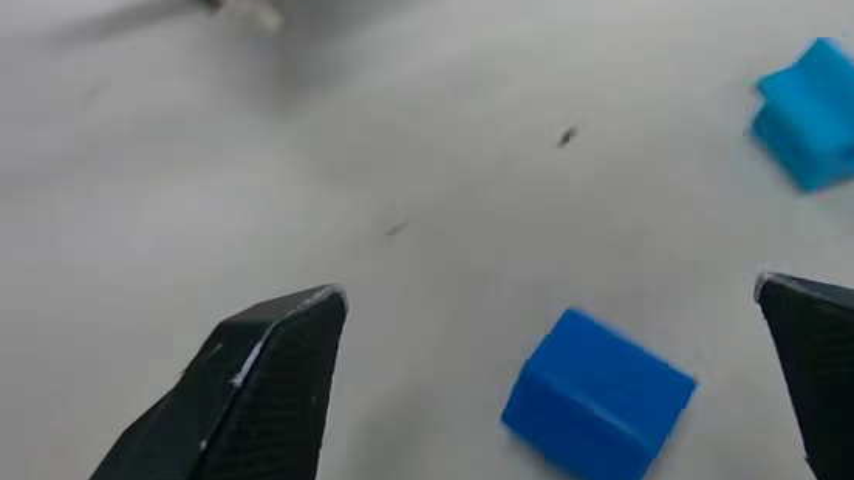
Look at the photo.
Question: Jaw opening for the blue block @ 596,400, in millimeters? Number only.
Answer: 29

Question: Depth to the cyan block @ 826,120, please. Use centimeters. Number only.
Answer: 16.7

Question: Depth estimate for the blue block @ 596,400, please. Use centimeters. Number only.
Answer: 11.3

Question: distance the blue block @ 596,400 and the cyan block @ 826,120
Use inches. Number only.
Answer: 4.4

